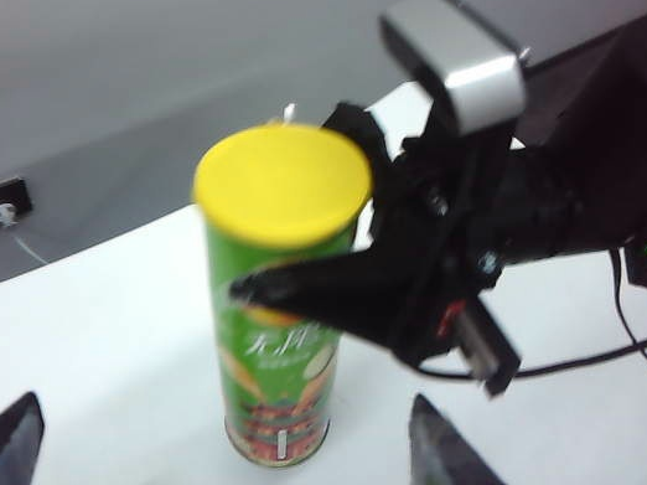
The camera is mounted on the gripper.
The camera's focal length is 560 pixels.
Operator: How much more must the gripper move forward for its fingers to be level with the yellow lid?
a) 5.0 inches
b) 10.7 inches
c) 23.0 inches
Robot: a)
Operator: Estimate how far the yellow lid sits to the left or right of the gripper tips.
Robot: right: 0.4 inches
